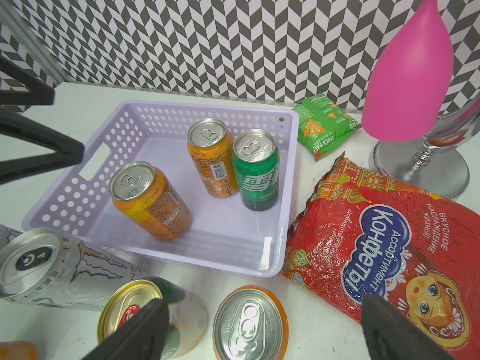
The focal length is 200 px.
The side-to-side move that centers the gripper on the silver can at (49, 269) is 166 millimetres to the left.
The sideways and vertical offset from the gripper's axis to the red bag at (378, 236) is 157 millimetres to the right and 78 millimetres down.
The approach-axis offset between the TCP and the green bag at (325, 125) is 344 millimetres.
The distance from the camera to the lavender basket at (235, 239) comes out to 313 millimetres.
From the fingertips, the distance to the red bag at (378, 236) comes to 228 millimetres.
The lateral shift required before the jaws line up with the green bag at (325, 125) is 139 millimetres to the right.
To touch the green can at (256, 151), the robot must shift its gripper 2 millimetres to the right, 14 millimetres up and 183 millimetres forward.
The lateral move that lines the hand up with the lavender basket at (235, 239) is 28 millimetres to the left.
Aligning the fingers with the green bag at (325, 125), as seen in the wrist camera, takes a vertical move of 15 millimetres up.
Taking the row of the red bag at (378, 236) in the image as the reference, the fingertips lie below it.
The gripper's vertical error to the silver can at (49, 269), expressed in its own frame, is 39 millimetres down.
